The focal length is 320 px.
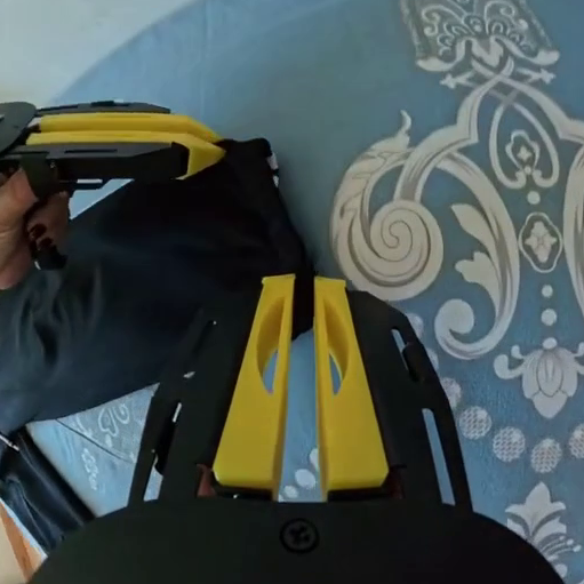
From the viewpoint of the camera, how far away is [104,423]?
0.725ft

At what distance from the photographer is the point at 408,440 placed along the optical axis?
65mm

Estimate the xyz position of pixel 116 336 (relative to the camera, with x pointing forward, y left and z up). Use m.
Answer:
(0.187, 0.113, -0.029)

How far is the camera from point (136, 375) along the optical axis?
0.193 metres

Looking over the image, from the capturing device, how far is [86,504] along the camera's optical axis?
242 millimetres

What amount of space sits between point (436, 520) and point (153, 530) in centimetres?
5.0

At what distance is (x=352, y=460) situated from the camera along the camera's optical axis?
0.063m

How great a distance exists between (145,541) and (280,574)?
0.024 m

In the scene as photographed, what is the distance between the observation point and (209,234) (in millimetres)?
169

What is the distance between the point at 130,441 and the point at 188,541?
0.207 m

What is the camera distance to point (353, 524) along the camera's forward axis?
46 mm

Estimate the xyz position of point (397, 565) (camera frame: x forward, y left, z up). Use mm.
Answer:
(39, -17, -45)

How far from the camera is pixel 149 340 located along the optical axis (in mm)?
181

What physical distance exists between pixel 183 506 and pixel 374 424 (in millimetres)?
45

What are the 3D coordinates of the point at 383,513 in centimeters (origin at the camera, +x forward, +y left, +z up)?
(4.7, -1.6, -3.9)

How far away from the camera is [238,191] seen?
0.533ft
